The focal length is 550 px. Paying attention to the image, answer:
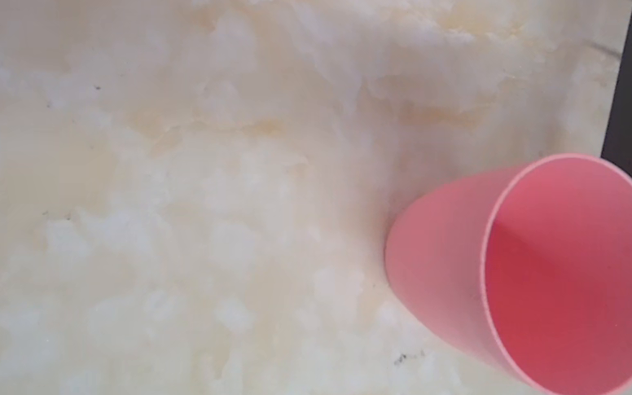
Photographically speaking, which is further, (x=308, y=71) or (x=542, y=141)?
(x=542, y=141)

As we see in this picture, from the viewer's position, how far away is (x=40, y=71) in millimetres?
241

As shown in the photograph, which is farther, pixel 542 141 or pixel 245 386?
pixel 542 141

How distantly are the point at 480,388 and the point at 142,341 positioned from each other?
17.3cm

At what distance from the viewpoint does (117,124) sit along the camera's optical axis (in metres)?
0.250

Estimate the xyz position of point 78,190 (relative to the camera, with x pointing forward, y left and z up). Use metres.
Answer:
(0.245, 0.107, 0.004)

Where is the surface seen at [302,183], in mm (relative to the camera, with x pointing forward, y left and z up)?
(274, 7, 7)

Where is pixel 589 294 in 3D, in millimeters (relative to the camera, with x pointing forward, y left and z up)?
(229, -111, -36)

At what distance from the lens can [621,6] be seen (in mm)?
334

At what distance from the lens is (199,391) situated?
257 mm

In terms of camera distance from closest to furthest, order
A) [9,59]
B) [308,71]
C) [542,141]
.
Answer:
[9,59], [308,71], [542,141]

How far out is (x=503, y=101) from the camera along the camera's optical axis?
0.308 meters

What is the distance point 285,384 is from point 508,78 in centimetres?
19.6

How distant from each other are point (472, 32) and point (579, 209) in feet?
0.405

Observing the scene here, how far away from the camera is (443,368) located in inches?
11.46

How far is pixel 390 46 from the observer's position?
11.42 inches

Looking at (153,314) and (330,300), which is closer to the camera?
(153,314)

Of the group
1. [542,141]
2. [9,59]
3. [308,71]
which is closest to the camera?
[9,59]

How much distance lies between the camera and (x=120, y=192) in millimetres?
250

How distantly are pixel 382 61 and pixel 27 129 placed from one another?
0.578 ft

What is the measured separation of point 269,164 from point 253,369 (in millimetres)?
91

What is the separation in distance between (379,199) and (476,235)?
10.0 cm

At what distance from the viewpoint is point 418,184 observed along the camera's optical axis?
29.1 centimetres
